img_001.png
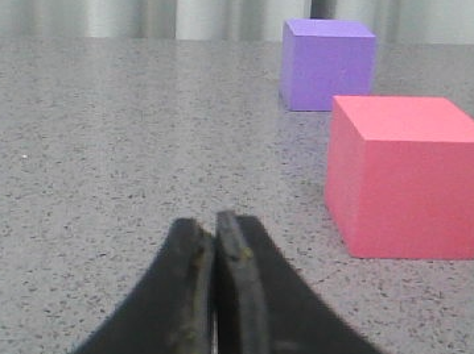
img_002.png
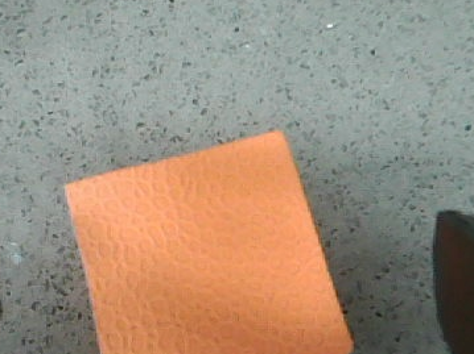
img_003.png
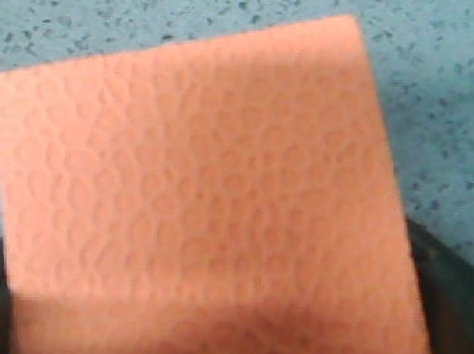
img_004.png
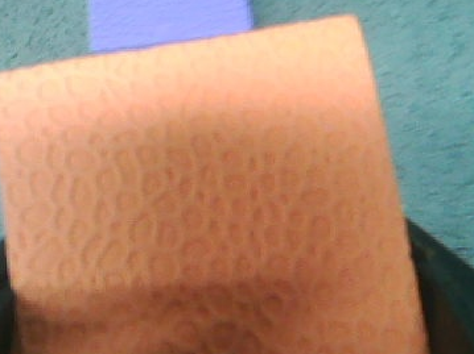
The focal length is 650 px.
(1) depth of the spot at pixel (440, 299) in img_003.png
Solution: Along the camera's viewing axis, the spot at pixel (440, 299) in img_003.png is 9.1 centimeters out.
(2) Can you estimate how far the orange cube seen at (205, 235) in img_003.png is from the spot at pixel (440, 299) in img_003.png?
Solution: Measured in 3D, the distance from the spot at pixel (440, 299) in img_003.png to the orange cube seen at (205, 235) in img_003.png is 3.3 centimeters.
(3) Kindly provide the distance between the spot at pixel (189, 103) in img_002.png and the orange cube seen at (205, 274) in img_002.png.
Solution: The actual distance between the spot at pixel (189, 103) in img_002.png and the orange cube seen at (205, 274) in img_002.png is close to 9.7 centimeters.
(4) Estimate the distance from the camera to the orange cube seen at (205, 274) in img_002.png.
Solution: The range from the camera to the orange cube seen at (205, 274) in img_002.png is 16.0 centimeters.
